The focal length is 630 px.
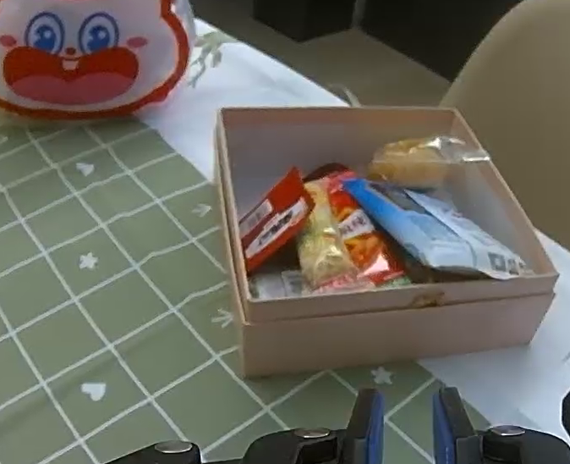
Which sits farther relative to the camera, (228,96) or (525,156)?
(525,156)

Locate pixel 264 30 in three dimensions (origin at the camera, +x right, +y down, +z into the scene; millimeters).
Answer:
(-104, -827, 2524)

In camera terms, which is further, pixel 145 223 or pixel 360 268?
pixel 145 223

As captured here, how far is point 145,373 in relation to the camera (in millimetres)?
374

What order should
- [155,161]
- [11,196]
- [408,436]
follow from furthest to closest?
[155,161]
[11,196]
[408,436]

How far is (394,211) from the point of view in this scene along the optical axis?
40.3 centimetres

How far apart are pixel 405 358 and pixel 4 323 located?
0.873 feet

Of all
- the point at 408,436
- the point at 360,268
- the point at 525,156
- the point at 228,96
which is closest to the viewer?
the point at 408,436

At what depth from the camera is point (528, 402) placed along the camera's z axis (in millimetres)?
373

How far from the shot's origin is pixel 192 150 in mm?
547

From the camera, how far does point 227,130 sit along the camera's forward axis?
18.99 inches

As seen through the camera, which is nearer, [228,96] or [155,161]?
[155,161]

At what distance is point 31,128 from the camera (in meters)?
0.555

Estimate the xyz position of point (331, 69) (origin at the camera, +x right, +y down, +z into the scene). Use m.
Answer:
(0.167, -0.618, 2.353)

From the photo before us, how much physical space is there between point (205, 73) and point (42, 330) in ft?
1.135

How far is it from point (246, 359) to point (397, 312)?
92 millimetres

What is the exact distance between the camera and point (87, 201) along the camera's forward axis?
1.594ft

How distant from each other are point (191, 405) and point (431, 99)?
2072 mm

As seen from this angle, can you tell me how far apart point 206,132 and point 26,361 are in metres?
0.273

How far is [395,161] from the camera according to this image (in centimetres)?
45.9

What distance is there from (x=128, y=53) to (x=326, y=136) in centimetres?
18.8

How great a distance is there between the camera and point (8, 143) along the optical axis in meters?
0.536

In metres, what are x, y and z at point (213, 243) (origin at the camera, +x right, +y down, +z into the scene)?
(-0.052, 0.008, 0.462)
